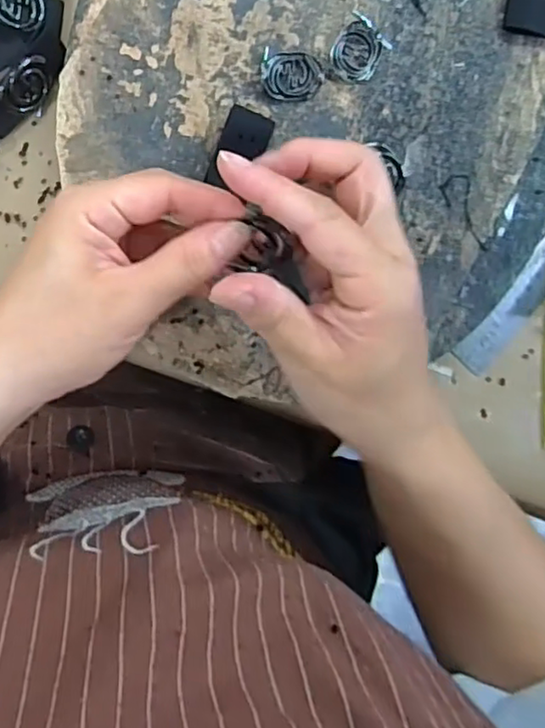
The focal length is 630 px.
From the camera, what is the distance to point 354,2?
33.1 centimetres

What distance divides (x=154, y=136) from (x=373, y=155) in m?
0.122

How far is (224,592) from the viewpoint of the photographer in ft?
0.906

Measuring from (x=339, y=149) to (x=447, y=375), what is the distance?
19.1cm

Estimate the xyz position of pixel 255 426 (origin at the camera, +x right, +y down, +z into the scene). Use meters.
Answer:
(-0.016, 0.034, 0.447)

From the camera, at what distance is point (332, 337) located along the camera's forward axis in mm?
259

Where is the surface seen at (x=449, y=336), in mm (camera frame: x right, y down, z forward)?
(94, -23, 390)

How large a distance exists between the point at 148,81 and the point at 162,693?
26.2cm

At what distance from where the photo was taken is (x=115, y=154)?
307mm

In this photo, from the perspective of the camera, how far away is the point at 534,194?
0.388 meters

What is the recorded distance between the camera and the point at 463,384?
1.356 ft

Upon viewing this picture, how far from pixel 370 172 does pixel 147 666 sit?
0.196 meters

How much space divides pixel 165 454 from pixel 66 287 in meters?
0.176

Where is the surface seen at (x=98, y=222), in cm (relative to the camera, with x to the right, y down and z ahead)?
(-6.7, -5.5, 23.0)

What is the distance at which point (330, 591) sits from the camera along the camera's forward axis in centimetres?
30.9

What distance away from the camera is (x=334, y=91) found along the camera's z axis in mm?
337

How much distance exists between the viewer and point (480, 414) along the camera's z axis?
0.418m
